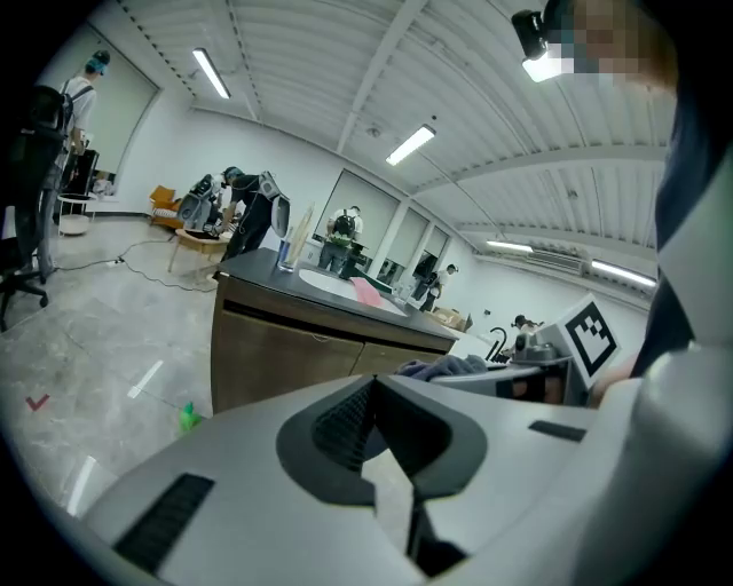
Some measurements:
camera-to-spot at pixel (x=408, y=278) distance: 15 feet
camera-to-spot at pixel (x=403, y=226) distance: 14 feet
camera-to-spot at pixel (x=474, y=319) distance: 15 feet
camera-to-spot at pixel (x=254, y=211) distance: 5 feet
